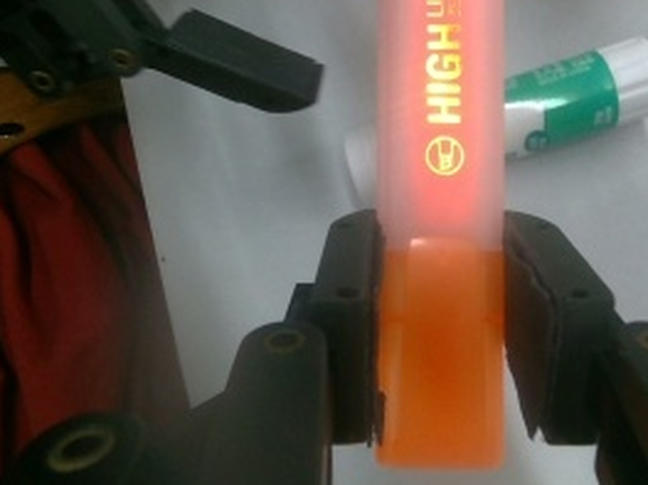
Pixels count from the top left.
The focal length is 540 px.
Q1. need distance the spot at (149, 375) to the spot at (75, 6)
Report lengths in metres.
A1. I'd say 0.185 m.

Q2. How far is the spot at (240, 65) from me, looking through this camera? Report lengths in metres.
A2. I'd say 0.137 m.

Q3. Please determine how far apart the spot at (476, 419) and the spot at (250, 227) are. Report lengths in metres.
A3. Close to 0.133 m.

